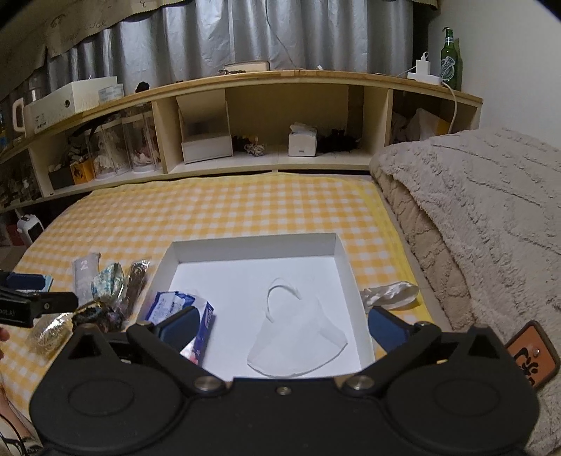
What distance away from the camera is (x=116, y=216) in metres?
0.637

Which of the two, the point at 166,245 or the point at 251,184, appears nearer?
the point at 166,245

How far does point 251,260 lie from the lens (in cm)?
50.1

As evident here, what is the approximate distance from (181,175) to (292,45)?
662 millimetres

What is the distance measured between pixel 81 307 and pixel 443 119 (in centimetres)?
127.5

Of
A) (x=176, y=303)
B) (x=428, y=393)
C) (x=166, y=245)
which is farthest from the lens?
(x=166, y=245)

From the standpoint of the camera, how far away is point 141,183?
0.791 m

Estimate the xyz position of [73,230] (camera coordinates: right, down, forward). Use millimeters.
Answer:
(-637, -38, 585)

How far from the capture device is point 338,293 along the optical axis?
42.9cm

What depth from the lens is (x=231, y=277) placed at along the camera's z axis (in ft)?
1.529

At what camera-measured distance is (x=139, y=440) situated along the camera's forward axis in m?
0.032

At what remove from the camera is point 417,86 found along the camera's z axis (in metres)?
0.610

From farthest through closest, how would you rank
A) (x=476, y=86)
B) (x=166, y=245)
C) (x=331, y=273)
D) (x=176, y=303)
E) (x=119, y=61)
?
(x=119, y=61)
(x=476, y=86)
(x=166, y=245)
(x=331, y=273)
(x=176, y=303)

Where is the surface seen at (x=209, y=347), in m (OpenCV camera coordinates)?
(-0.113, 0.153, 0.350)

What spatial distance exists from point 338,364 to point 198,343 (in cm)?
19.2

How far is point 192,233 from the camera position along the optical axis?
22.73 inches

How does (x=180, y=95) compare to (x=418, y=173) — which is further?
(x=180, y=95)

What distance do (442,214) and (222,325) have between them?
0.425 m

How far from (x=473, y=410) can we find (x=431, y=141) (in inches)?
23.65

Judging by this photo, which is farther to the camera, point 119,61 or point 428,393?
point 119,61

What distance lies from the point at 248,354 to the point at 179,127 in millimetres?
812

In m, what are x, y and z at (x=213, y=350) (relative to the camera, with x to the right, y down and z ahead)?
(-0.105, 0.155, 0.344)

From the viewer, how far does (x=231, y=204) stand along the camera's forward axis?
65.8 centimetres
